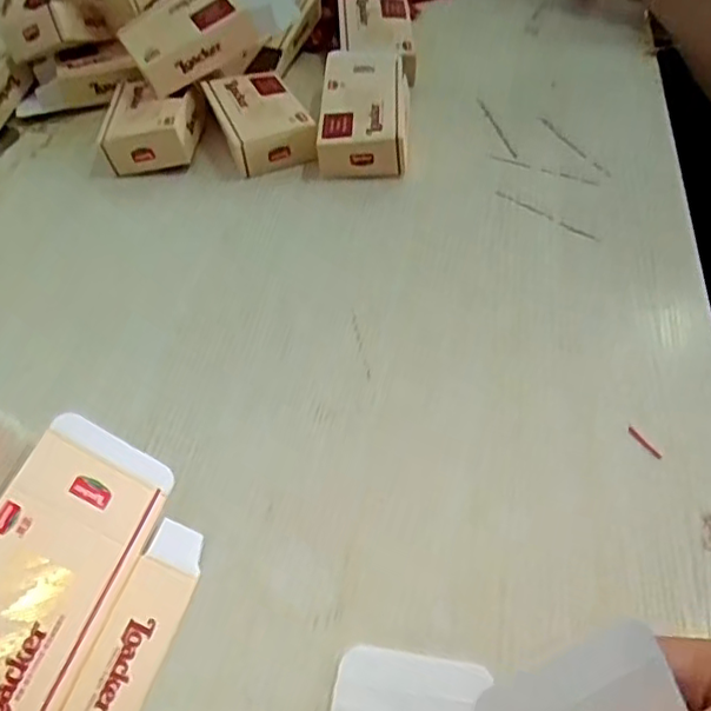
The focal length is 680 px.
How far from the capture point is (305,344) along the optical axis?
0.444 m

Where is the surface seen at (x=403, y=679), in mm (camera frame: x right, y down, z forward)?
(22, 147, 310)

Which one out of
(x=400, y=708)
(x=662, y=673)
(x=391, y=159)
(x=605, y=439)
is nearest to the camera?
(x=662, y=673)

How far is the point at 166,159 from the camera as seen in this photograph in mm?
571

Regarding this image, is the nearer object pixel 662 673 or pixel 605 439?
pixel 662 673

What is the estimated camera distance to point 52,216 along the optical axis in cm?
57.1

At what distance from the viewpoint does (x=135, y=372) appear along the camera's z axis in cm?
44.9

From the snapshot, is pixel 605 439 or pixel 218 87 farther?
pixel 218 87

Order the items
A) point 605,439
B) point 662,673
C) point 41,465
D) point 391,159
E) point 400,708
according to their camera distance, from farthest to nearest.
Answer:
point 391,159, point 605,439, point 41,465, point 400,708, point 662,673

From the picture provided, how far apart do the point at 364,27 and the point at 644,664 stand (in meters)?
0.587

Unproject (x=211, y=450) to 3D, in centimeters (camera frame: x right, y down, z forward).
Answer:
(-8.3, 5.5, 39.4)

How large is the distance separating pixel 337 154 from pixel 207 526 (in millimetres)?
324

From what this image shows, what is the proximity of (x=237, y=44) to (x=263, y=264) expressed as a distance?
23.8cm

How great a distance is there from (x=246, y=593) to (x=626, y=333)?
11.21 inches

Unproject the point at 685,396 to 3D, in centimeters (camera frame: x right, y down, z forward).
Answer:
(19.3, 2.4, 40.1)

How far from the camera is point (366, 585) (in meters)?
0.340

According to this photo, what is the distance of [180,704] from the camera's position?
31.0 centimetres

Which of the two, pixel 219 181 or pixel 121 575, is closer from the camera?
pixel 121 575

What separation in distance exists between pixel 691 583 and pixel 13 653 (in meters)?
0.315

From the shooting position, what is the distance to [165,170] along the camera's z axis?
0.579 meters

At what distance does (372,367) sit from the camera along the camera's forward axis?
42.9cm

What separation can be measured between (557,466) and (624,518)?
0.144 ft

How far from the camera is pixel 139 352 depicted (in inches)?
18.12
